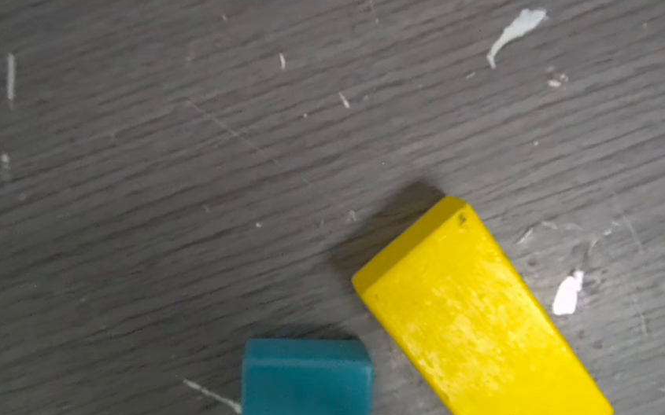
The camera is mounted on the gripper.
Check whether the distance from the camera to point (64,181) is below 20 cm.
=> yes
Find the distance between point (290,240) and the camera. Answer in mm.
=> 124 mm
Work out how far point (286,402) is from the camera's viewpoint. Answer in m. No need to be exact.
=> 0.11 m
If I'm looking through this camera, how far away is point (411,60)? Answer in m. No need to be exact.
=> 0.12 m
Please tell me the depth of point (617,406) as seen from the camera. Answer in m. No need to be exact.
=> 0.14 m
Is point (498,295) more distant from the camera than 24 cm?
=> no
